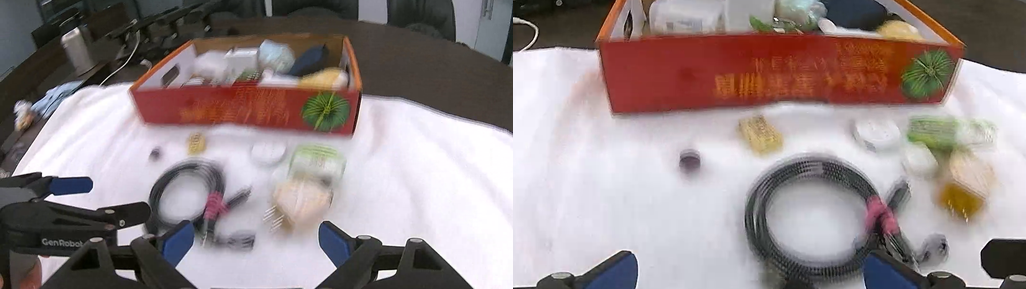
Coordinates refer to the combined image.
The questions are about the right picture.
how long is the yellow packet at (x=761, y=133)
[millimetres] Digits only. 39
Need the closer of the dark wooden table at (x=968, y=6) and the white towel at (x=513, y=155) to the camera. white towel
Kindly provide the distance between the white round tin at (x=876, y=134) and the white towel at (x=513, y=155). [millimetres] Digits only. 301
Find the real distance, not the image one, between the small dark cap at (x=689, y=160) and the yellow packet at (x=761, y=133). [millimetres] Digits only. 59
